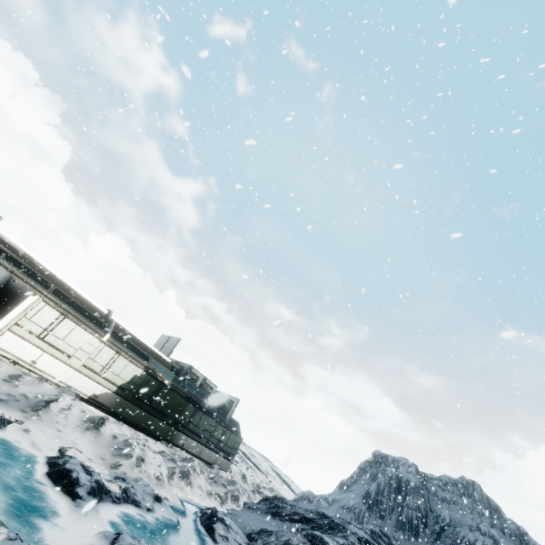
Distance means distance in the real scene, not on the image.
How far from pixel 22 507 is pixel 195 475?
11267mm

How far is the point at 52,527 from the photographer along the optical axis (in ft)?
17.6

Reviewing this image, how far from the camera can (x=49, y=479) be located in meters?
6.67

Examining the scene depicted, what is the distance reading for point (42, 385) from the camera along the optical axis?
1146cm

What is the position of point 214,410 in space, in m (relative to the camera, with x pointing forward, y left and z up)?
(20.27, 4.34, -10.29)

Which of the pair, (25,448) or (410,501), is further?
(410,501)

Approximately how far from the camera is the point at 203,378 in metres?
22.4

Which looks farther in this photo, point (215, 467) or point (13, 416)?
point (215, 467)

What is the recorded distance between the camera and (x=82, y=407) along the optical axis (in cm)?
1192

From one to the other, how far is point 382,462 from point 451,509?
756cm

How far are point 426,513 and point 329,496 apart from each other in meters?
9.70

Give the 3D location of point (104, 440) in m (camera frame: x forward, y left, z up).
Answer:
(11.15, 6.88, -6.88)

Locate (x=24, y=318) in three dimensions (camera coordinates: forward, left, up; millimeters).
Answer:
(12859, 11714, -2190)

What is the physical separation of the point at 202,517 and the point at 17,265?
57.3ft

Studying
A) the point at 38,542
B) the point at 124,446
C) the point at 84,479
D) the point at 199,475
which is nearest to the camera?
the point at 38,542

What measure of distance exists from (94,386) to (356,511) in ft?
93.4

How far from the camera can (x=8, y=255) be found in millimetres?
16328

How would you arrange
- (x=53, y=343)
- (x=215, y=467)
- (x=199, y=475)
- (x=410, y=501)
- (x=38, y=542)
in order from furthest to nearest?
(x=410, y=501), (x=215, y=467), (x=199, y=475), (x=53, y=343), (x=38, y=542)

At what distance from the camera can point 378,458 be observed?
3462cm

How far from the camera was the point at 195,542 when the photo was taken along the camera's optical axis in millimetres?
9273

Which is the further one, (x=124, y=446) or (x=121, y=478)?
(x=124, y=446)

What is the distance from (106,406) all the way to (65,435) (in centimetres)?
601

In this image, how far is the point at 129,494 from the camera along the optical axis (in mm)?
8344
